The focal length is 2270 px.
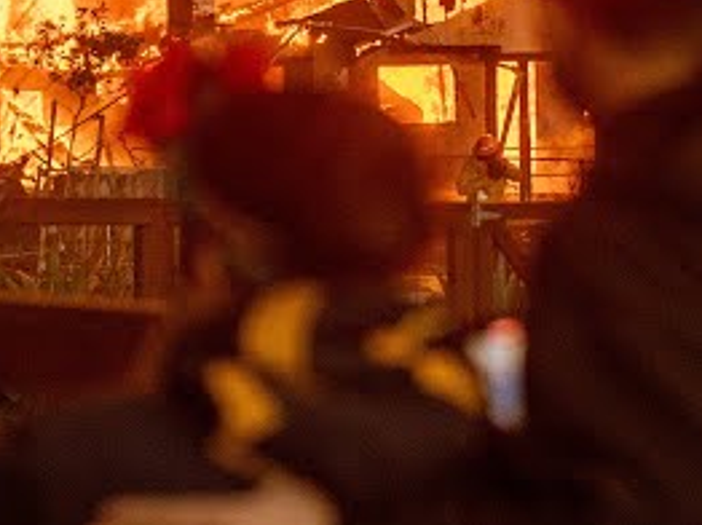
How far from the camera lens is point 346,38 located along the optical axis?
83.0 ft

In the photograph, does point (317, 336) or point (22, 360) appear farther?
point (22, 360)

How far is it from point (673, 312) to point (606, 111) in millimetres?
180

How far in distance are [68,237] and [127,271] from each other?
0.96 feet

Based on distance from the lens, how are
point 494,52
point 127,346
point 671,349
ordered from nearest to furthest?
1. point 671,349
2. point 127,346
3. point 494,52

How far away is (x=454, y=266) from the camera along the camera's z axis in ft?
29.4

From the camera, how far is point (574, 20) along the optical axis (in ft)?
4.87

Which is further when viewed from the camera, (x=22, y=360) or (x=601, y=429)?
(x=22, y=360)

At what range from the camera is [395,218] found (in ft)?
5.14

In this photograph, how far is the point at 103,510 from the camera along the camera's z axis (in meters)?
1.54

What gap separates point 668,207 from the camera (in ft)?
4.59

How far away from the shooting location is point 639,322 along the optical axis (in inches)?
53.7

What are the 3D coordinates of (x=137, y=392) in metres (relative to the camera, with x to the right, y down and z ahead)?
(-0.15, 0.09, 1.62)

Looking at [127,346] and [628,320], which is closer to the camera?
[628,320]

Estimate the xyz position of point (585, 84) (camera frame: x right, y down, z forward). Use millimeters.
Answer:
(155, -118, 1497)

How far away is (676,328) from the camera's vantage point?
1.36 meters

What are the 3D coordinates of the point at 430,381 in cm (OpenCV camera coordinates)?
(6, 8, 159)

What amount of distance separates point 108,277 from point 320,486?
8183 millimetres

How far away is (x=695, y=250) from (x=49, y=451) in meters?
0.47

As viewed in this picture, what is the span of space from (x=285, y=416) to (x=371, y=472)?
69 mm

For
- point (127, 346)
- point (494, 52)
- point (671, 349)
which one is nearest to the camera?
point (671, 349)

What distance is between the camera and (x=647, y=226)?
1.39m

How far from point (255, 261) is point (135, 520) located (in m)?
0.20
